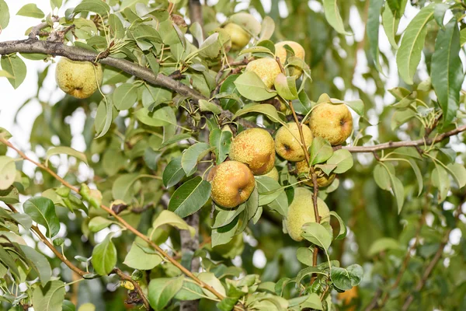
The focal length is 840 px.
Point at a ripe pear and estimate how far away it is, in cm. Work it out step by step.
Location: (303, 212)
Endpoints: (290, 235), (311, 192)
Apparent size = √((311 − 290)² + (235 − 192)²) = 48 px
True size ≈ 5.9 cm
Distance = focal length × true size / apparent size = 840 × 5.9 / 48 = 103.2 cm
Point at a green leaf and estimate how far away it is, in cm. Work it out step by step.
Location: (447, 70)
Endpoints: (447, 124), (452, 18)
Apparent size = √((452 − 447)² + (124 − 18)²) = 106 px
True size ≈ 10.9 cm
Distance = focal length × true size / apparent size = 840 × 10.9 / 106 = 86.4 cm
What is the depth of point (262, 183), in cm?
97.4
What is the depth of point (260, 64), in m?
1.006
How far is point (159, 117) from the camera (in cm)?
105.0
